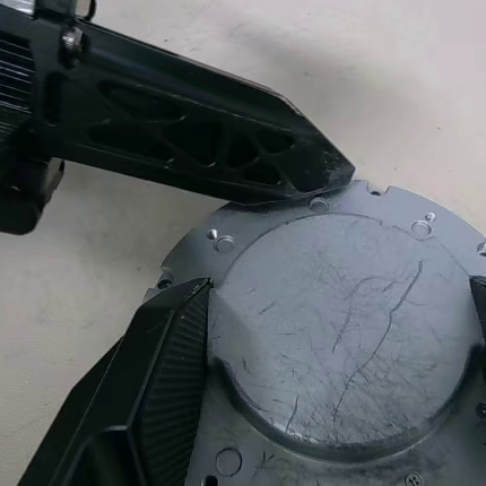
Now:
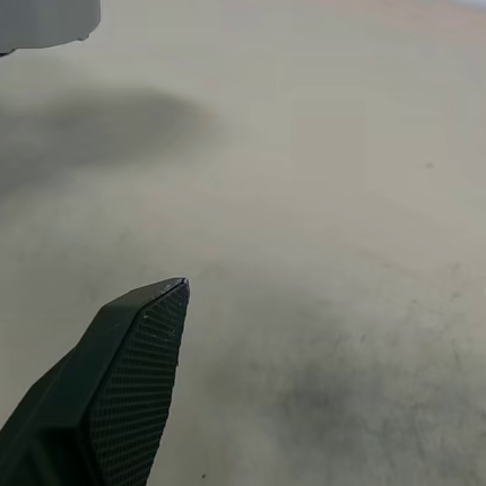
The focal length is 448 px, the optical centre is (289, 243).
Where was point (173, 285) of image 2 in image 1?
on the gripper
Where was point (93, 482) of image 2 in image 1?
on the gripper
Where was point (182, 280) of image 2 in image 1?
on the gripper
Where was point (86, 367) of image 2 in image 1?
on the gripper
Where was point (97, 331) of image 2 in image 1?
on the gripper
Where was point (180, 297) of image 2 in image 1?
on the gripper
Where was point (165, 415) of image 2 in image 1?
on the gripper
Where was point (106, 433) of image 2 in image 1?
on the gripper
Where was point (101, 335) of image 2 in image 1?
on the gripper
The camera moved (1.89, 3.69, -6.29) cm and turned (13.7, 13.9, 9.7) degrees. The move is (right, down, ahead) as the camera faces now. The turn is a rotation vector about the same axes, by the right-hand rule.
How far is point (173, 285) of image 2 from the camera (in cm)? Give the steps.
In image 1: it moves with the camera, so can't triangulate
Depth by eye ≈ 9.6 cm
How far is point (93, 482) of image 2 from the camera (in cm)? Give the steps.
In image 1: it moves with the camera, so can't triangulate
Depth by eye ≈ 6.0 cm
